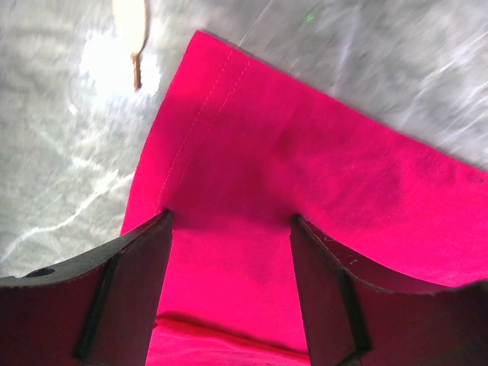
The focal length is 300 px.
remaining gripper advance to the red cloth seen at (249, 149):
11 mm
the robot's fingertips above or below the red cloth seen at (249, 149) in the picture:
below
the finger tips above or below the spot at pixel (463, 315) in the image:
above
